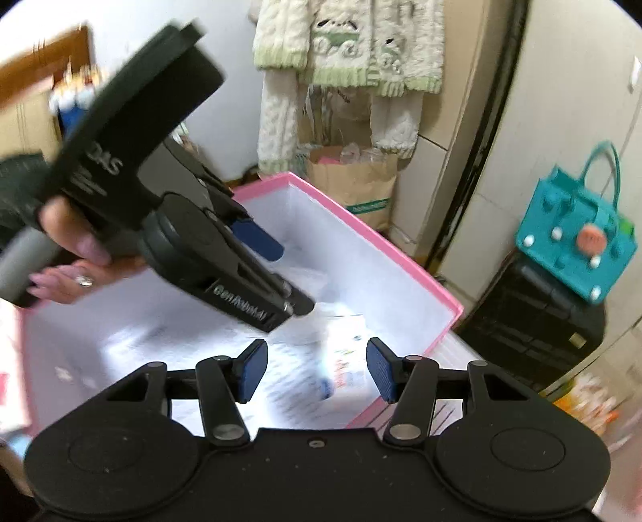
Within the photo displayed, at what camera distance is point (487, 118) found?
50.0 cm

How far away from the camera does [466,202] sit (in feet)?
2.83

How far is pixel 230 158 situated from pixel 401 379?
1.49m

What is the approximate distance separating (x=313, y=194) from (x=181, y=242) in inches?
7.32

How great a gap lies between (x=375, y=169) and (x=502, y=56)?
61.2 cm

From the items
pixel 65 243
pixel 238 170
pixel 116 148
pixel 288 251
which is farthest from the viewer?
pixel 238 170

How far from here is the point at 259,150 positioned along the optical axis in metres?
0.83

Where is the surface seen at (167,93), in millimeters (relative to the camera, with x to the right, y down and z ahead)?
(-52, -65, 80)

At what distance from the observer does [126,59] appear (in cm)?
69.6

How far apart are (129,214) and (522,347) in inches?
34.88

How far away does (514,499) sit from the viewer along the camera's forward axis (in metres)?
0.03

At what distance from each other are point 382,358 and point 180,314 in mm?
243

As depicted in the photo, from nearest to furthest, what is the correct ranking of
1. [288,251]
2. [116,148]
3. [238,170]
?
[116,148] < [288,251] < [238,170]

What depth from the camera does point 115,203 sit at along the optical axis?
95mm

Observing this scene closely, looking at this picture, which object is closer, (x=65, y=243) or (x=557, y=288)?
(x=65, y=243)

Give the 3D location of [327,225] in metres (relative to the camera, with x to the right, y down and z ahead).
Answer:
(0.011, -0.051, 0.276)

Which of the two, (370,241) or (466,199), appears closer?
(370,241)

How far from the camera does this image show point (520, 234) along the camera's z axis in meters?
0.61

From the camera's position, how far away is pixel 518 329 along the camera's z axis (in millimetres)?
660

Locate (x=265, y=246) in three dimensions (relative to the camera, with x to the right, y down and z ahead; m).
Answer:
(-0.043, -0.027, 0.248)

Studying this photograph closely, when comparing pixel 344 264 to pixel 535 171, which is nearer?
pixel 344 264

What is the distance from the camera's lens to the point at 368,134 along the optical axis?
1.14 m

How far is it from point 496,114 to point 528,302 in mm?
525
